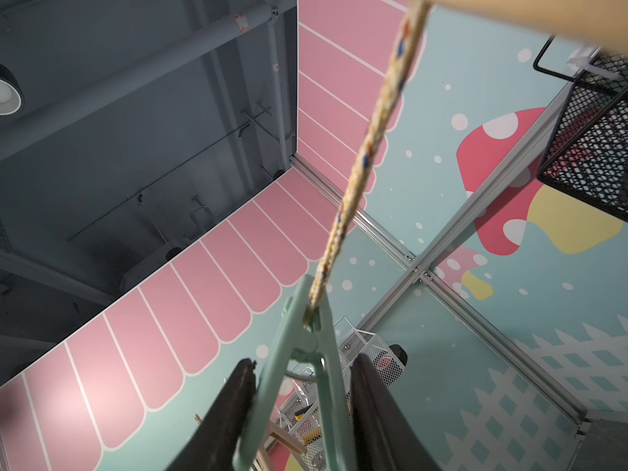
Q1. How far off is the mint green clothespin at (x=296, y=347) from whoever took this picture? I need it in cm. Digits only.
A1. 8.6

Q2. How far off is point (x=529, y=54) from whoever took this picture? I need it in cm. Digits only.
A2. 33.8

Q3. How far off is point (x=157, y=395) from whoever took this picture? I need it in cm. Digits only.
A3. 62.4

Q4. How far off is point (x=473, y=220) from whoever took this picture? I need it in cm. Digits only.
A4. 54.8

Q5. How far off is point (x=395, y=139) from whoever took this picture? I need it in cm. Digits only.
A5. 57.5

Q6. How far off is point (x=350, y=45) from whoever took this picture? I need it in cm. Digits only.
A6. 51.7

